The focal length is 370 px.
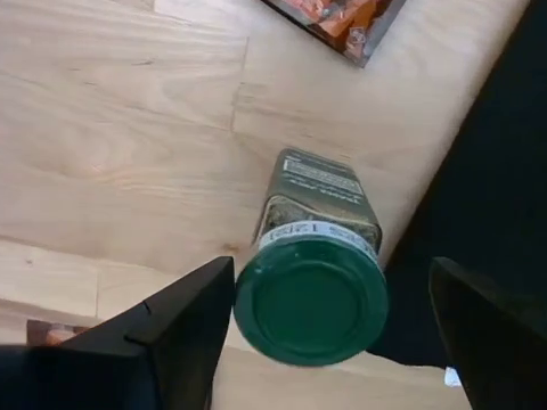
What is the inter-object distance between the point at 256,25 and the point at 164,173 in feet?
0.299

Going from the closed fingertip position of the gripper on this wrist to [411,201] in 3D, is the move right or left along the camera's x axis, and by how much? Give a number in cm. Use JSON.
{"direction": "right", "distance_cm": 6.0}

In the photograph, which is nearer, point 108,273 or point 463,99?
point 463,99

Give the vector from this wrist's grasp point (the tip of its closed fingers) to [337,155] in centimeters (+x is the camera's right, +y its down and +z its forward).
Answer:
(1.7, -4.5, 8.7)

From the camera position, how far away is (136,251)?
0.225 meters

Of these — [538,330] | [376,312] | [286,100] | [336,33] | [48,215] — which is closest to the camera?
[538,330]

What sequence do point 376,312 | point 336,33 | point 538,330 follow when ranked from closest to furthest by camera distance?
1. point 538,330
2. point 376,312
3. point 336,33

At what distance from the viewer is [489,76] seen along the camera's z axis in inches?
6.80

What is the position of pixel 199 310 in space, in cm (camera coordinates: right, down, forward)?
(-1.5, 2.2, 7.7)

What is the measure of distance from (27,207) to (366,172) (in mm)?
194

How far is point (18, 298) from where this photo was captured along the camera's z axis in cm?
24.4

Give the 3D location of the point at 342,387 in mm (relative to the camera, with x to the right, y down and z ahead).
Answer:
(49, 128, 253)

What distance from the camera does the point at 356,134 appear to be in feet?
0.626

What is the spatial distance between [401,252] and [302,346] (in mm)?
119

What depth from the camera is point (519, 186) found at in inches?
7.19

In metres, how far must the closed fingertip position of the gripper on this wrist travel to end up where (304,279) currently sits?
0.012

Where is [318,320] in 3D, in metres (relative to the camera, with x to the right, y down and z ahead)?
(0.013, 0.033, 0.105)

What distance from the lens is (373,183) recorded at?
19.9 cm

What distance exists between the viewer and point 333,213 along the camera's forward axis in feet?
0.392

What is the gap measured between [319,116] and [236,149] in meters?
0.047

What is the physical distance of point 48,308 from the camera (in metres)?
0.245

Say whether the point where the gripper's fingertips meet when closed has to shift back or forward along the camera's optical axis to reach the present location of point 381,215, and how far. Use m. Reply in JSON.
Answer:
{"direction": "forward", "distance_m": 0.097}

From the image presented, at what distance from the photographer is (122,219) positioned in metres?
0.218

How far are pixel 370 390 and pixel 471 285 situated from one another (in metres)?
0.205

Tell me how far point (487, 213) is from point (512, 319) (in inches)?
5.57

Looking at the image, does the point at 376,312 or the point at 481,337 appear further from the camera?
the point at 376,312

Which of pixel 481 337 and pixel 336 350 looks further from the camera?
pixel 336 350
